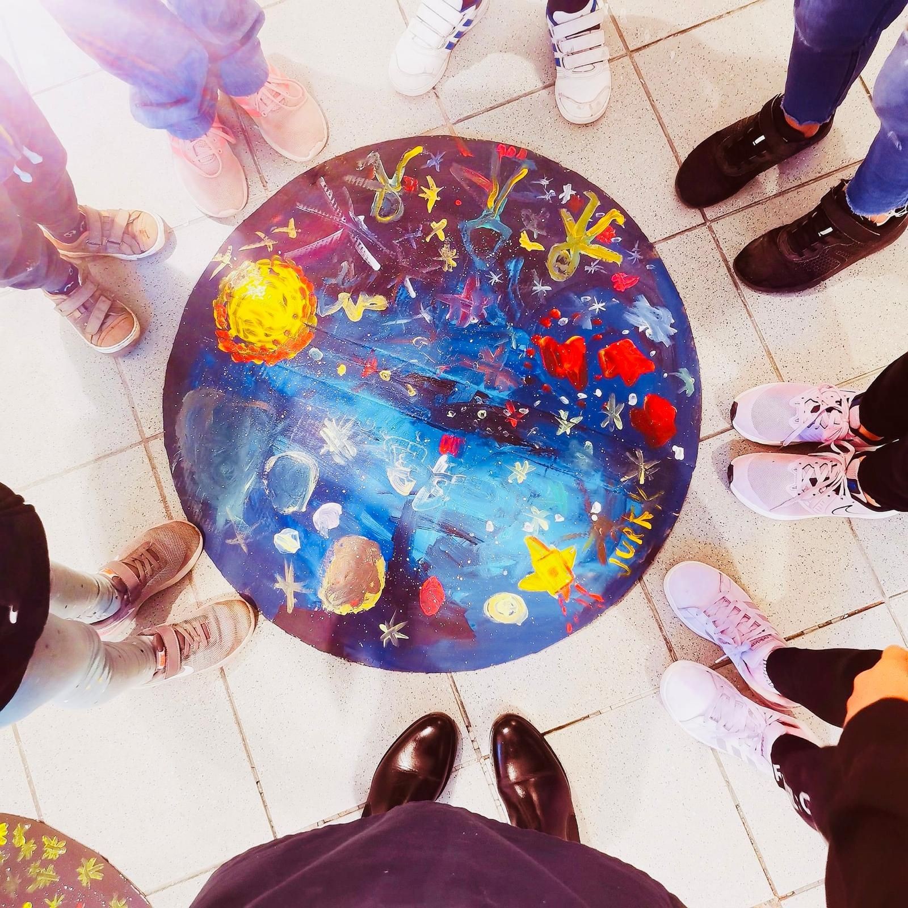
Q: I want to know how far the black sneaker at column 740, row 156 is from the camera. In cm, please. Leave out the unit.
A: 103.8
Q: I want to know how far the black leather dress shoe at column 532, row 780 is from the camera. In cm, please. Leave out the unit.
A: 101.6
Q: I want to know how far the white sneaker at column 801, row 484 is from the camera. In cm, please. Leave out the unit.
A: 98.4
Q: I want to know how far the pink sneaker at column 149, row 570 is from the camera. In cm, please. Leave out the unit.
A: 102.9
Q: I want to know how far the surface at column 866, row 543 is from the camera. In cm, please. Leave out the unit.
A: 105.3
